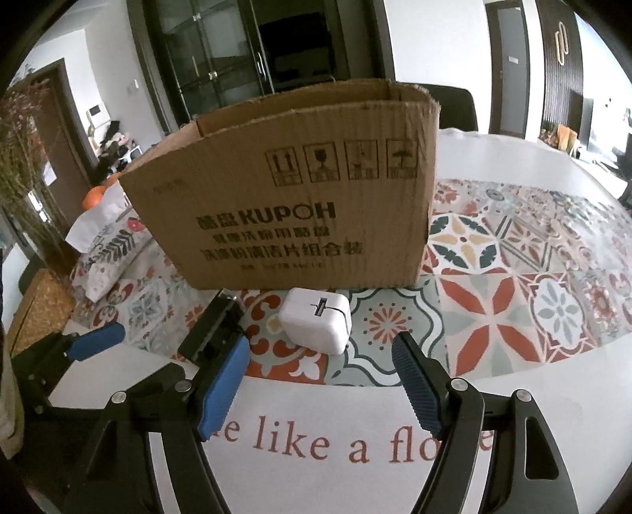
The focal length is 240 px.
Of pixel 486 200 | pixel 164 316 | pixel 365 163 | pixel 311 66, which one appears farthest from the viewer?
pixel 311 66

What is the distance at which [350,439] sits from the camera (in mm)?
130

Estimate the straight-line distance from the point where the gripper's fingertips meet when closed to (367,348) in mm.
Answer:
58

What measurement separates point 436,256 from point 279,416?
19.6 cm

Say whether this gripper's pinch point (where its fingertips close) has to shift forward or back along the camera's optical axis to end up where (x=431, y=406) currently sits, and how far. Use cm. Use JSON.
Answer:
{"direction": "back", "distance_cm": 6.9}

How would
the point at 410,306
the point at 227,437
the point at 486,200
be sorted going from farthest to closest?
the point at 486,200 > the point at 410,306 > the point at 227,437

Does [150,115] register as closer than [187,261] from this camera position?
No

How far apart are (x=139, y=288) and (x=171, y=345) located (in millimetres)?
131

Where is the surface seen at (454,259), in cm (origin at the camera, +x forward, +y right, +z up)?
(21.0, 13.1, 1.2)

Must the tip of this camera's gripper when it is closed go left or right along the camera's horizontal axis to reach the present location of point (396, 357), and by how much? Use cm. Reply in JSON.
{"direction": "right", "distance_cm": 3.3}

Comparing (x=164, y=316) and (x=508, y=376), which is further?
(x=164, y=316)

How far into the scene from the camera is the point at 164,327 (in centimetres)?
21.6

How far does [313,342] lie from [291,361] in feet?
0.093

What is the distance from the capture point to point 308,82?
1.203 m

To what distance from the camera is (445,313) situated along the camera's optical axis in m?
0.176

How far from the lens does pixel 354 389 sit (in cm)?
15.3

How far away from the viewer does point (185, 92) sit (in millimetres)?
1138

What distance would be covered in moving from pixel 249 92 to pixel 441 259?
1572mm

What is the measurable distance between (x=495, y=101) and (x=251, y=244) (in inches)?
149.68

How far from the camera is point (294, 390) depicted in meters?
0.159

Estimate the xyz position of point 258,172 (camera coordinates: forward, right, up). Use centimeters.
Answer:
(12.7, -3.4, 5.6)

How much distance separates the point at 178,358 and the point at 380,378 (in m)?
0.177

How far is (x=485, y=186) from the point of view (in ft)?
0.943

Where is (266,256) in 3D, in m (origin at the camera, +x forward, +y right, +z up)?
(0.184, -0.041, 0.012)

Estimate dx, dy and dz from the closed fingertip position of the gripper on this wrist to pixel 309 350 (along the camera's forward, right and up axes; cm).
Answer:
(4.9, -0.9, -2.3)

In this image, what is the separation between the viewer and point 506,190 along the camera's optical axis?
0.904 ft

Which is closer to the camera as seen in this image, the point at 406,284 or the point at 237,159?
the point at 237,159
